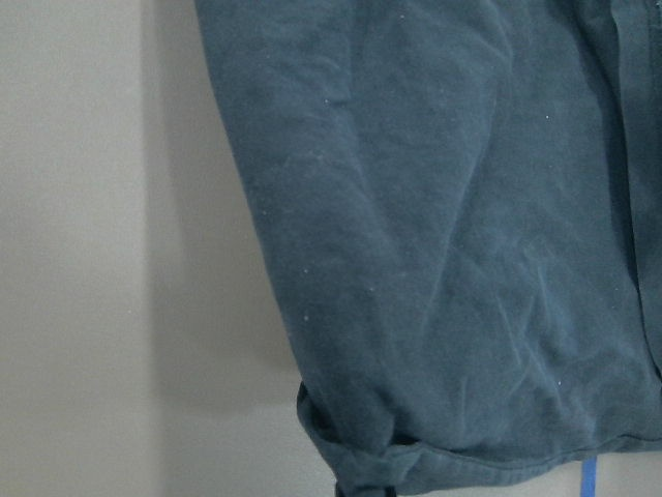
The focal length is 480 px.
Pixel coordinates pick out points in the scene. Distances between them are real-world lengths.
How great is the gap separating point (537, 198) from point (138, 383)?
219 mm

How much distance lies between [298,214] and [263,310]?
6.6cm

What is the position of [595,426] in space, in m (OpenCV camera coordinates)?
(0.137, 0.091, 0.249)

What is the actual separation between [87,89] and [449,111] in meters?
0.161

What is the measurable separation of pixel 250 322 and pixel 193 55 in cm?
12.3

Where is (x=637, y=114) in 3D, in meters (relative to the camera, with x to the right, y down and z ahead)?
(0.179, -0.080, 0.279)

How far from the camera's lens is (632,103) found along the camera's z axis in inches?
11.01

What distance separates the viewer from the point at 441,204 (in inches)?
8.33

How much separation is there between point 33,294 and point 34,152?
58 mm

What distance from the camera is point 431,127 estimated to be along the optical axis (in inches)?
8.69

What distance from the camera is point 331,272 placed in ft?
0.534

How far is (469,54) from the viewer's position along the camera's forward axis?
0.784 feet

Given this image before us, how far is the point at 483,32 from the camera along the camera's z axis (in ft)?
0.807

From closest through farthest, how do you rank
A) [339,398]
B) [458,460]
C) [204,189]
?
[339,398]
[458,460]
[204,189]

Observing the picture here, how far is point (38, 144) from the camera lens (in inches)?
7.75

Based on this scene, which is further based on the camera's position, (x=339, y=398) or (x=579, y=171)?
(x=579, y=171)

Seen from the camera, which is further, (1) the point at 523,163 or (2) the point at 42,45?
(1) the point at 523,163

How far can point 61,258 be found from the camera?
196 mm

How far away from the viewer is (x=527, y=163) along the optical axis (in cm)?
26.3

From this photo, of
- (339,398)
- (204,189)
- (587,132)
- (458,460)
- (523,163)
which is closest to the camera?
(339,398)

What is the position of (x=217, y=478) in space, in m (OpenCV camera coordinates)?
(-0.049, 0.098, 0.207)

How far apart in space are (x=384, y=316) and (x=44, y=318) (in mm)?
136

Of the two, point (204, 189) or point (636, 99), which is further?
point (636, 99)
